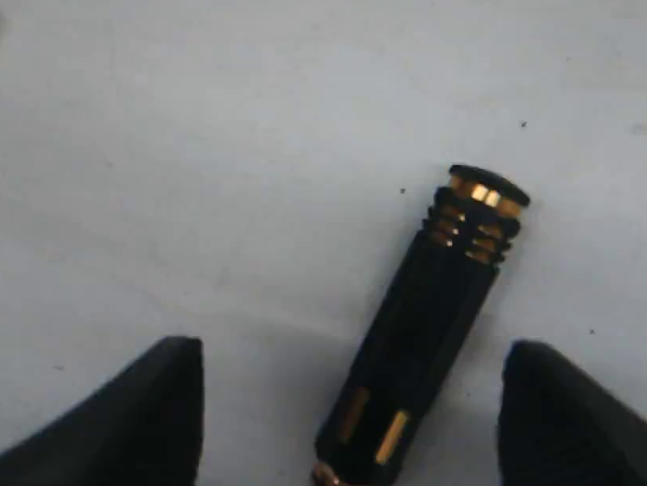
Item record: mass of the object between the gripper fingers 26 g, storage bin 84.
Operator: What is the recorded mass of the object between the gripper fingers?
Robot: 26 g
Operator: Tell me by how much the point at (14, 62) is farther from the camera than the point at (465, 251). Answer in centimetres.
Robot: 3.4cm
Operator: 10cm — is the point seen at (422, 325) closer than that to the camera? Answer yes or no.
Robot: no
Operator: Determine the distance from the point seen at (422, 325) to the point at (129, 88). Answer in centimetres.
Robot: 8.6cm
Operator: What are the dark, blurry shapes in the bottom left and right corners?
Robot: They look like the fingers of the gripper.
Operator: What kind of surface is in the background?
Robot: A pale grey-white surface with small specks
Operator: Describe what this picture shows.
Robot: A black cylindrical object with gold-coloured details lies on a pale, lightly speckled surface, with two dark, blurry gripper fingers at the bottom corners.
